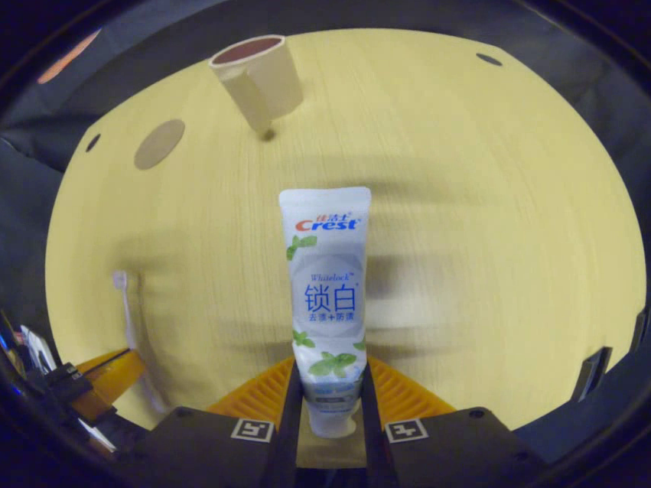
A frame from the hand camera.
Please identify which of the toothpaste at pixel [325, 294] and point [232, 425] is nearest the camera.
Point [232, 425].
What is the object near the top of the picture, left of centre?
It is a light-coloured mug with a handle.
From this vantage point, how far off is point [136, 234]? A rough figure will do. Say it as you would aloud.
Twenty-four centimetres.
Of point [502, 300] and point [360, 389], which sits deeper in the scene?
Point [502, 300].
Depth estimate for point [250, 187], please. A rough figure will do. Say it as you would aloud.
Twenty-two centimetres.
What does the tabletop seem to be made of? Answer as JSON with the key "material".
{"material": "wood"}
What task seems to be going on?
The gripper seems to be picking up or moving a tube of toothpaste over a table.
